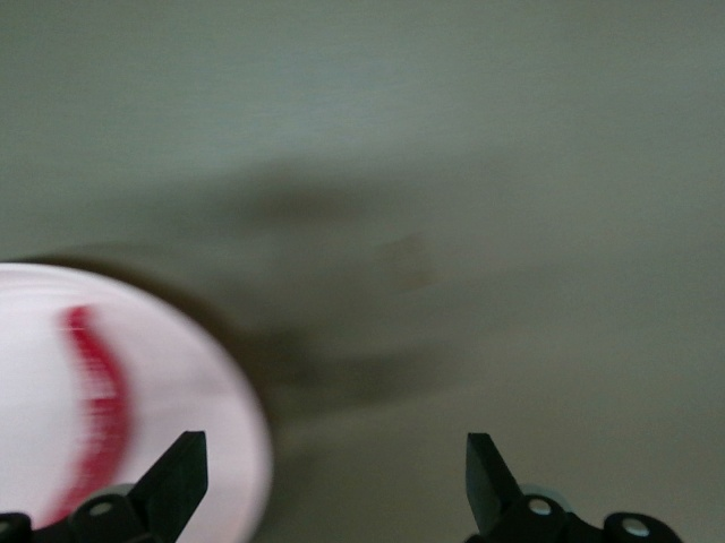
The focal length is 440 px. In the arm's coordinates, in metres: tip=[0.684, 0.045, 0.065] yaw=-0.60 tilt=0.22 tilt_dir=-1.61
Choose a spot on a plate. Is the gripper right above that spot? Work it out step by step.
Plate: pixel (170, 373)
Where the gripper would land: (330, 355)
Error right in the image ≈ -0.081 m
Error up in the image ≈ -0.001 m
Image right, in the arm's axes = (cos(yaw), sin(yaw)) = (cos(-0.60), sin(-0.60)) = (0.825, -0.565)
Image up, in the arm's axes = (-sin(yaw), cos(yaw)) = (0.565, 0.825)
Move = error right × image right + error up × image up = -0.081 × (0.825, -0.565) + (-0.001) × (0.565, 0.825) = (-0.067, 0.045) m
Goal = tip + move = (0.684, 0.045) + (-0.067, 0.045) = (0.617, 0.090) m
Length of the move = √((-0.067)² + 0.045²) = 0.081 m
Lined up (within 0.02 m)? 0.081 ≥ 0.02, so no
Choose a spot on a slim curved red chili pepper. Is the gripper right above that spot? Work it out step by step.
Slim curved red chili pepper: pixel (96, 396)
Where the gripper would land: (330, 355)
Error right in the image ≈ -0.118 m
Error up in the image ≈ -0.010 m
Image right, in the arm's axes = (cos(yaw), sin(yaw)) = (cos(-0.60), sin(-0.60)) = (0.825, -0.565)
Image up, in the arm's axes = (-sin(yaw), cos(yaw)) = (0.565, 0.825)
Move = error right × image right + error up × image up = -0.118 × (0.825, -0.565) + (-0.010) × (0.565, 0.825) = (-0.103, 0.058) m
Goal = tip + move = (0.684, 0.045) + (-0.103, 0.058) = (0.581, 0.103) m
Length of the move = √((-0.103)² + 0.058²) = 0.118 m
Lined up (within 0.02 m)? 0.118 ≥ 0.02, so no
